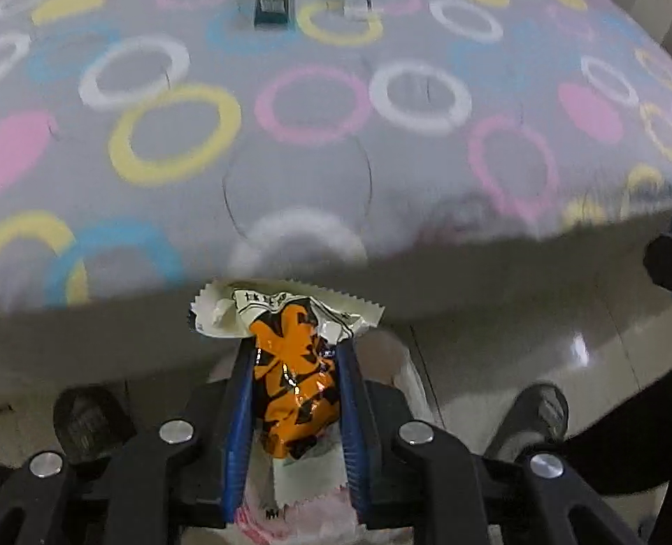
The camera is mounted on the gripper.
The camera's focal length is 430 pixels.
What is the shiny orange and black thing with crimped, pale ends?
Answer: It is a crumpled plastic wrapper or packet.
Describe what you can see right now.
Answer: My gripper is holding a crumpled orange and black packet over a lined bin on a tiled floor, beside a surface covered in grey cloth with colourful rings, with someone's dark shoes on either side.
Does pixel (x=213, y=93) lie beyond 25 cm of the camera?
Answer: yes
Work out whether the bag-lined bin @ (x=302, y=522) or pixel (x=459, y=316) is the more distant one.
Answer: Farther: pixel (x=459, y=316)
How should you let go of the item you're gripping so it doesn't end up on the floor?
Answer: Keep it centred over the opening of the lined bin below, then open the jaws smoothly so it drops straight in.
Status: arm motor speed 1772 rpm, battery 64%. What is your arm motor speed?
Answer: My arm motor speed is 1772 rpm.
